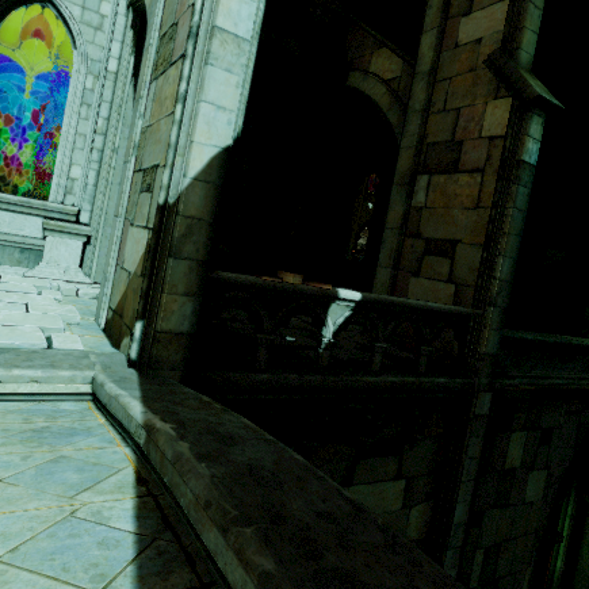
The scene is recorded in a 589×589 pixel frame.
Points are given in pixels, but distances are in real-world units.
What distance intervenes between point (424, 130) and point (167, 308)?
712cm

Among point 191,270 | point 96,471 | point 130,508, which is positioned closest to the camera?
point 130,508

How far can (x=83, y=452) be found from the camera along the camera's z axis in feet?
10.0

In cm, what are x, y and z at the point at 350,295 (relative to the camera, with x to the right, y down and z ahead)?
(75, -1, 628)

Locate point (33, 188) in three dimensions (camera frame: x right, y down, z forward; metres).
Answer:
(-10.14, -4.09, 15.40)

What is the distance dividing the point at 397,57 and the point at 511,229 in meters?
5.17

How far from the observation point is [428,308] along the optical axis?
7.24 meters

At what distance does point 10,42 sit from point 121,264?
46.8 ft

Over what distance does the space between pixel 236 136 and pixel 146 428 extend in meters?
3.42

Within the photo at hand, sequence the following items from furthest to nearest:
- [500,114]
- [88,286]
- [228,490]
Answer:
1. [88,286]
2. [500,114]
3. [228,490]

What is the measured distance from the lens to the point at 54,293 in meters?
7.66

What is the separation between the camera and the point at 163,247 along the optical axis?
15.3ft

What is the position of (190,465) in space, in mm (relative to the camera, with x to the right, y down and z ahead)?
(-561, 885, 2346)

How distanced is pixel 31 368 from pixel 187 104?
3203 millimetres

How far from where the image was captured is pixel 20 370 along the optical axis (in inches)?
160

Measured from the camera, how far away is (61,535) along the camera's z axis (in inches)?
82.9

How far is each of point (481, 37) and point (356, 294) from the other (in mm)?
5990

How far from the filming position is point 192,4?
4.68 m

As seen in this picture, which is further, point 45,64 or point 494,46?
point 45,64

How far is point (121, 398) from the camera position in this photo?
3.48 m

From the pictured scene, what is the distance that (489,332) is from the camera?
807 centimetres

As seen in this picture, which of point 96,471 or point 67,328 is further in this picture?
point 67,328

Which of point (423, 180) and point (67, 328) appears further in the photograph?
point (423, 180)
